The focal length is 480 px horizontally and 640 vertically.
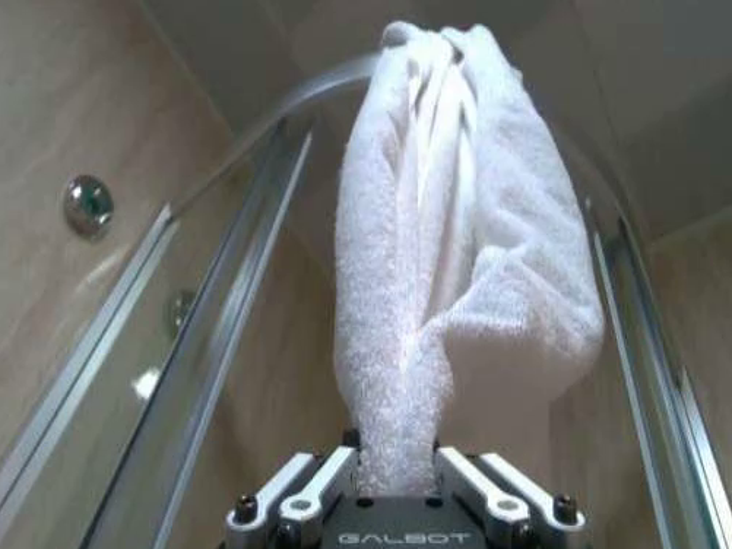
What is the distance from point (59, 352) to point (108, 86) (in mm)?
494

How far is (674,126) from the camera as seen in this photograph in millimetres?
1164

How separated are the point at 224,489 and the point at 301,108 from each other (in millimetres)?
631

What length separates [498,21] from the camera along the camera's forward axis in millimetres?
1108

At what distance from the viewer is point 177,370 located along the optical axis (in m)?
0.554

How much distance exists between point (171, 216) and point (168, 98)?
296mm

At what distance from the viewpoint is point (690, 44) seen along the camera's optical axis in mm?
1072

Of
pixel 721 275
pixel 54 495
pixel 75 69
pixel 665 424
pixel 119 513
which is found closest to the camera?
pixel 119 513

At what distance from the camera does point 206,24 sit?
4.012ft

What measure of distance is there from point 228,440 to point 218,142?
0.612 m

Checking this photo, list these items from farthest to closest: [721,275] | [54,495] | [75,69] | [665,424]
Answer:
[721,275], [75,69], [54,495], [665,424]

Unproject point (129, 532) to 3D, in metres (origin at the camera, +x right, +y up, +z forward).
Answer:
(-0.223, -0.182, 0.444)

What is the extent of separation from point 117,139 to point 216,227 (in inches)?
11.49

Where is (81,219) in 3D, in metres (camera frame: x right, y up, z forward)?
(-0.561, 0.081, 0.938)

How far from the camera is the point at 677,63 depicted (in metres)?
1.096

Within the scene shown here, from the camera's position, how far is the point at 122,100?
3.641 ft

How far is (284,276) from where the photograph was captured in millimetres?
1418

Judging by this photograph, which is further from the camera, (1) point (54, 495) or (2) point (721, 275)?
(2) point (721, 275)

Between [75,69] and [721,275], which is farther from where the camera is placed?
[721,275]

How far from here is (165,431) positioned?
50.9cm

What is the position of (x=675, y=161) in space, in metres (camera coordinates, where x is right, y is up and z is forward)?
(0.777, 0.213, 1.203)

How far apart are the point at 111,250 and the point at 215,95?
48.2 cm

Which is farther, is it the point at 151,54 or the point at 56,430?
the point at 151,54
